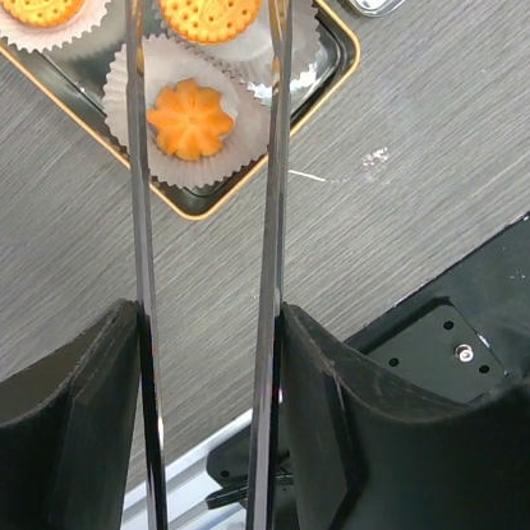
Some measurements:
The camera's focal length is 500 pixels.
**Which way does the white paper cup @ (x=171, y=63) travel if it's shoved outward, away from the photo's middle, right or left?**
left

**Which thirds line could the white paper cup reach without crossing the centre of the frame: right or left?**
left

